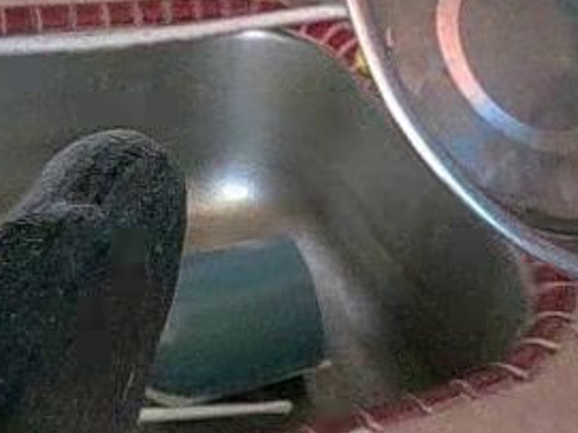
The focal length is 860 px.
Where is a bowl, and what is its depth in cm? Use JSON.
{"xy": [553, 20], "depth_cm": 24.3}
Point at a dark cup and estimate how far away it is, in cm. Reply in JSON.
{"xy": [227, 316], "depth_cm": 44.2}
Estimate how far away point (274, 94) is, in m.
0.557
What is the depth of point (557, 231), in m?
0.205
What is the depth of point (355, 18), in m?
0.172
